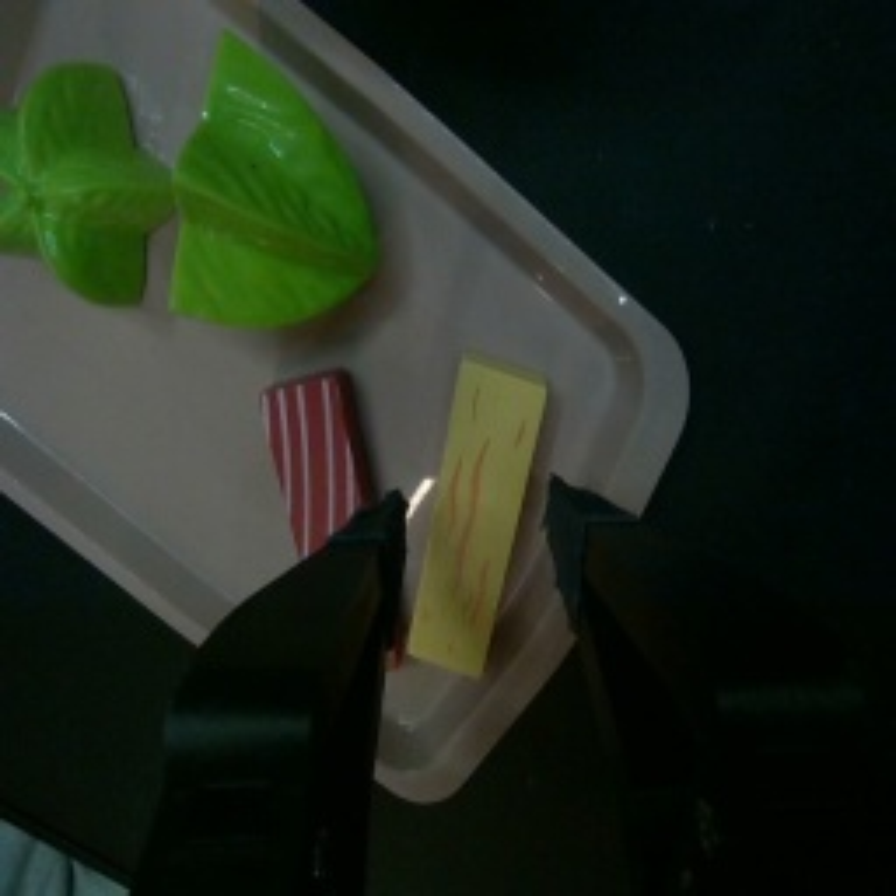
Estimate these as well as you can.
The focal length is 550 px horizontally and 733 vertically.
Query: From the camera's view, can you rule out the red strip being to the left of the egg block at column 477, row 509?
Result: no
Query: False or true: from the camera, it is false that the red strip is left of the egg block at column 477, row 509?
Result: false
Query: Laying a cloth over one half of the frame, right or left, which half leaves the part of the pink tray at column 614, row 334 covered?
Result: right
